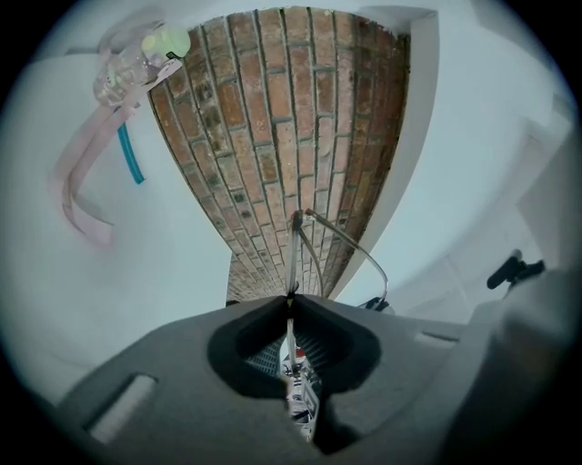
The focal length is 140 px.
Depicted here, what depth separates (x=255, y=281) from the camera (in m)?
1.01

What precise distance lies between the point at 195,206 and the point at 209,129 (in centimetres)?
25.2

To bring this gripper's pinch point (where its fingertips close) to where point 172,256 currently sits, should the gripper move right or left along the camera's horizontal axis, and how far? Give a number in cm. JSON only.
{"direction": "left", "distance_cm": 32.4}

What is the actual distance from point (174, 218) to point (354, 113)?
1.920 ft

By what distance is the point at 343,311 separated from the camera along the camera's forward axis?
69 millimetres

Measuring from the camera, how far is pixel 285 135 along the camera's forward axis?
0.33 m

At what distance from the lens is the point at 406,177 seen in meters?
0.33

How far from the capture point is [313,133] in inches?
13.15

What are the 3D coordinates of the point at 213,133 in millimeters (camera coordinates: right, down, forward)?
(-204, -256, 284)

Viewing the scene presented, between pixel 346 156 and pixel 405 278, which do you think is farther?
pixel 405 278

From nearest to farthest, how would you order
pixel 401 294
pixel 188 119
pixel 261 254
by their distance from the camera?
1. pixel 188 119
2. pixel 261 254
3. pixel 401 294

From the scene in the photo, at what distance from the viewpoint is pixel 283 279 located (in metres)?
1.07

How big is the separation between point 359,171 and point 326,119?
8.73 inches

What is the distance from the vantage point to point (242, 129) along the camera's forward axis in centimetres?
29.6

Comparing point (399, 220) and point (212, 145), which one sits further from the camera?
point (399, 220)

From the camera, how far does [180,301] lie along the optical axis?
288 millimetres

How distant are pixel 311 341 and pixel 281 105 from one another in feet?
1.43

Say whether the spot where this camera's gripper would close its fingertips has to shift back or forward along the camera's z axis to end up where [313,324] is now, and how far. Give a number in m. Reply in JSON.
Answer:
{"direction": "back", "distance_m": 0.032}

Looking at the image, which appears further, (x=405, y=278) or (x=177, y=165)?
(x=405, y=278)

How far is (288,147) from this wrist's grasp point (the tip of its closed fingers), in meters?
0.38

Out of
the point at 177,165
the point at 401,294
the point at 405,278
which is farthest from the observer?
the point at 401,294

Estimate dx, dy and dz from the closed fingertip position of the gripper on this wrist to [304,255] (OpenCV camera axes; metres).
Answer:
(0.071, 0.102, 0.745)

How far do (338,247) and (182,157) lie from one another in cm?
87.7

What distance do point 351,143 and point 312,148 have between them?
0.13m

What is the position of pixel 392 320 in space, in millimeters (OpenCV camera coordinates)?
(51, 46, 53)

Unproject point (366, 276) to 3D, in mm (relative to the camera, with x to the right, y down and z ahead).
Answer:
(543, 333, 905)

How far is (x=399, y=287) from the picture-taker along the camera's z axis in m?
1.04
